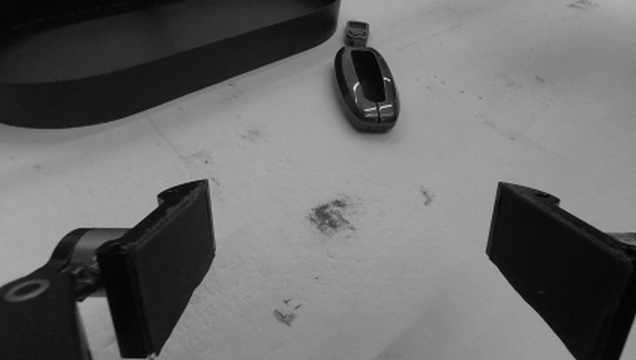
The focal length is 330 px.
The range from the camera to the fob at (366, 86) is 22.2 centimeters.
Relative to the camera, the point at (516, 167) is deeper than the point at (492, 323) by 6.5 centimeters.
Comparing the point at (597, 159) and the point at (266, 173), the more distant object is the point at (597, 159).
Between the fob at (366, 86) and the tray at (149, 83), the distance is 13.9 centimeters.
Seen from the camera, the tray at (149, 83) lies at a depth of 19.9 centimeters.
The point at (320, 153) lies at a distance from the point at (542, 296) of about 13.8 centimeters.
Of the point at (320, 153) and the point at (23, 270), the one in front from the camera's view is the point at (23, 270).
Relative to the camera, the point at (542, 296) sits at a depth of 7.7 centimeters.
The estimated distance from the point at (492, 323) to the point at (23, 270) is 20.1 centimeters.
